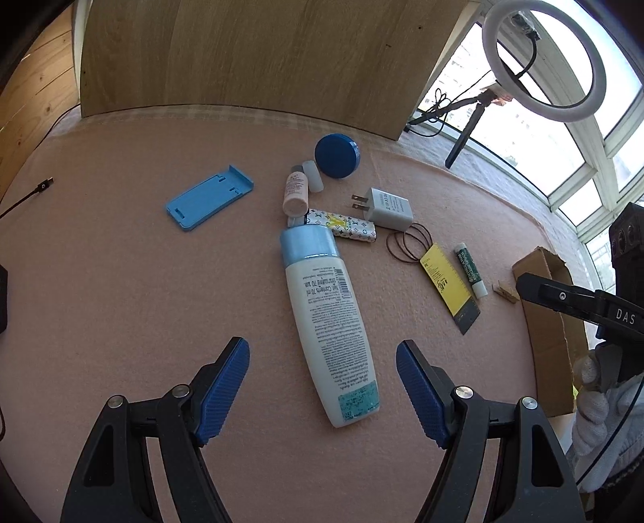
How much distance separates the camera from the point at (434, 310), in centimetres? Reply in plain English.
The point at (434, 310) is at a depth of 22.3 centimetres.

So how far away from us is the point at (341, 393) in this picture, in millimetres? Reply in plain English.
Seen from the camera, the point at (341, 393) lies at a depth of 141 millimetres.

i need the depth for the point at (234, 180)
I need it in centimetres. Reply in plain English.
The point at (234, 180) sits 21.1 centimetres from the camera.

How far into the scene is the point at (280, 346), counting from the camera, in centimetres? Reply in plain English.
The depth of the point at (280, 346) is 16.4 centimetres.

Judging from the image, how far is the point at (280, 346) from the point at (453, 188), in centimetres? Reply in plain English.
In the real scene, the point at (280, 346) and the point at (453, 188) are separated by 36.7 centimetres, point to point.

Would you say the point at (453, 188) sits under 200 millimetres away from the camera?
nope

